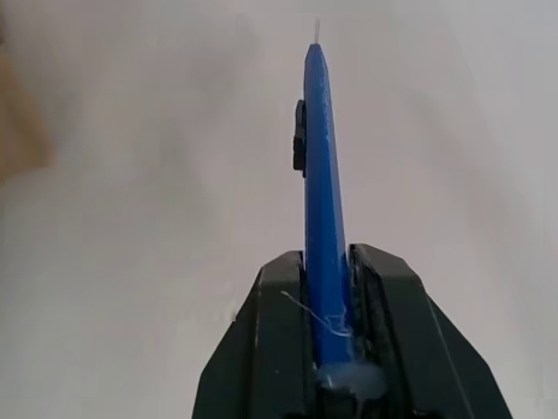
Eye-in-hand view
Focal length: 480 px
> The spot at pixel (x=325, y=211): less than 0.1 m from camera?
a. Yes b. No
a
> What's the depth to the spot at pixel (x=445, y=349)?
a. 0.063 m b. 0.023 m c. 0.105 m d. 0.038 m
a
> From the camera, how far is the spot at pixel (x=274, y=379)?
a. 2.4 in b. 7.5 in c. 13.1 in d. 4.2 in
a
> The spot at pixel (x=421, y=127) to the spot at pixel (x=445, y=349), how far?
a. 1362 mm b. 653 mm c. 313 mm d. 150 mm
d
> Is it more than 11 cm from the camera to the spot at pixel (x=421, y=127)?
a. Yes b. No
a
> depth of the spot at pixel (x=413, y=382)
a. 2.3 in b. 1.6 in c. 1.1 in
a
